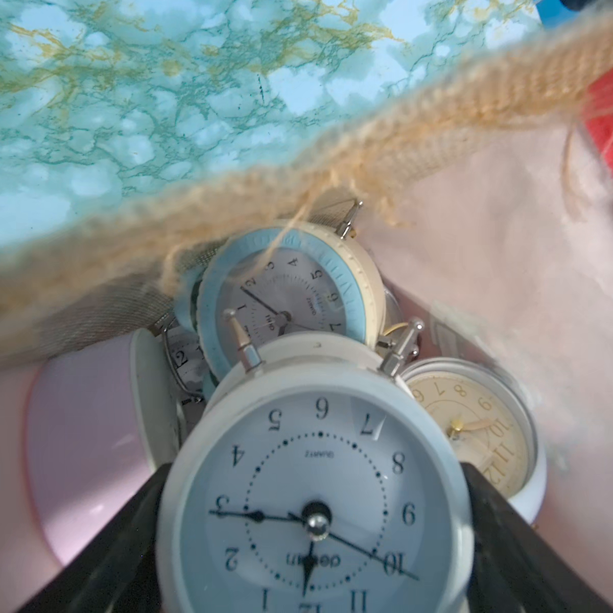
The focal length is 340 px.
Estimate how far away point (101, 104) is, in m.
0.26
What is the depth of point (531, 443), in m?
0.17
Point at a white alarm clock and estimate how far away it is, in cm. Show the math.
Position in the image: (315, 512)
Opposite edges: (174, 463), (458, 463)
Size in the image = 458 - 174 = 284 px
Actual size ~ 7.2 cm
Distance = focal length * actual size / size in the image = 340 * 7.2 / 284 = 8.6 cm
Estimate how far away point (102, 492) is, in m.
0.12
